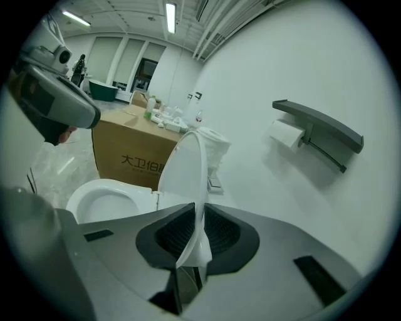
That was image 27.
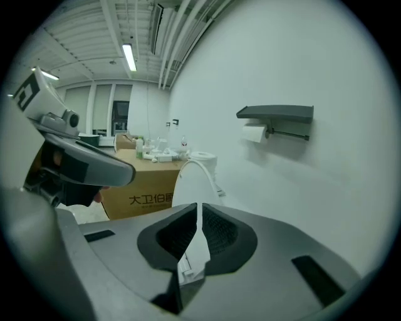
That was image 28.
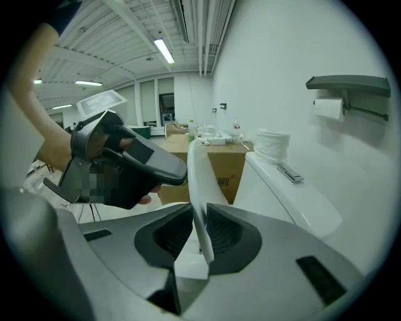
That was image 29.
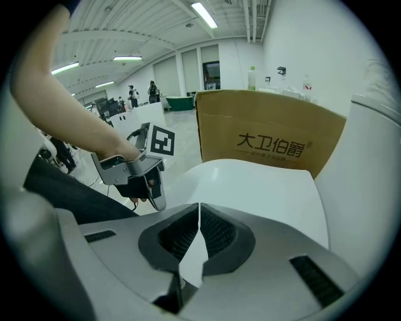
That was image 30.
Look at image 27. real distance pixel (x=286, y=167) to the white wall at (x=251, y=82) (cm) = 52.6
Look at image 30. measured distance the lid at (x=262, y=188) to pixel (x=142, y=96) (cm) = 500.0
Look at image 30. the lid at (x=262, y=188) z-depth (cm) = 22.8
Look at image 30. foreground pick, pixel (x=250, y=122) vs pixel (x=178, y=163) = pixel (x=250, y=122)
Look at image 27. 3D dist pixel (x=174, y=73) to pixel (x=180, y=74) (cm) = 21.9
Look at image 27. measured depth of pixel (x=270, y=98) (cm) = 32.1
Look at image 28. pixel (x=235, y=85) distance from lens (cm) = 43.7
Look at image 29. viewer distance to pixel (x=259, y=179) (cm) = 25.6
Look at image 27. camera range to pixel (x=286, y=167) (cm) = 24.7
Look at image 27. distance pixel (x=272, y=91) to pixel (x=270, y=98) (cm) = 3.3
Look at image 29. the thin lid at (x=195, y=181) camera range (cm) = 11.9
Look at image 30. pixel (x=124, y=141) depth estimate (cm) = 14.0
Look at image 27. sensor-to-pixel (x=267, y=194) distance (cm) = 28.6
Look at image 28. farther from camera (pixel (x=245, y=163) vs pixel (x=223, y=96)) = pixel (x=223, y=96)
